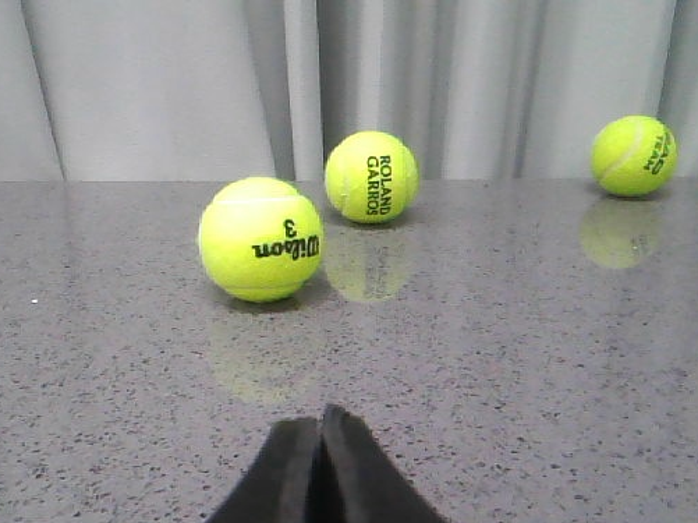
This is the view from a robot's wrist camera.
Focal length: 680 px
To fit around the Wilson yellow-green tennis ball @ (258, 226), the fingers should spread 7 cm.
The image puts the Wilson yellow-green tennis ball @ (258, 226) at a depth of 35 cm.
